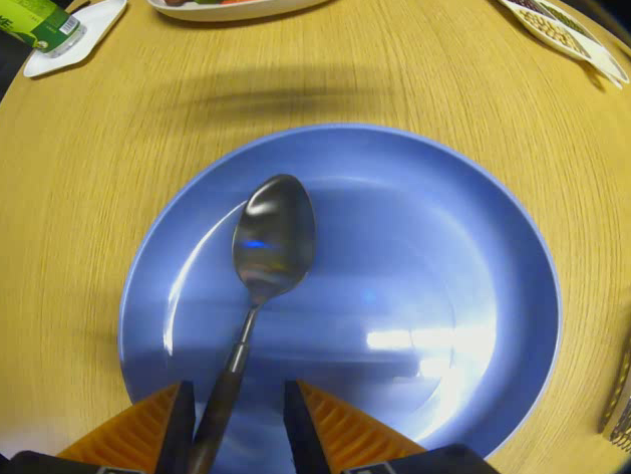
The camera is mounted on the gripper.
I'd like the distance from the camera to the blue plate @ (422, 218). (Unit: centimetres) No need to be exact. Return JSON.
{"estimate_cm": 15}
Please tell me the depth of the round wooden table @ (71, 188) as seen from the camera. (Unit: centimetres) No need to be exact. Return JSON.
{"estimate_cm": 18}
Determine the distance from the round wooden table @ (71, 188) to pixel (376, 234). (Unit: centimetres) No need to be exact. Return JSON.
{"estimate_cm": 20}
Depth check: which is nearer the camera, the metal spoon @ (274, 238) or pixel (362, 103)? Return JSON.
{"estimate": "metal spoon @ (274, 238)"}
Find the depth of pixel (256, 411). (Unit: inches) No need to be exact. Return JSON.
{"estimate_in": 5}
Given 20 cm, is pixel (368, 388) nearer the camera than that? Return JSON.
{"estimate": true}
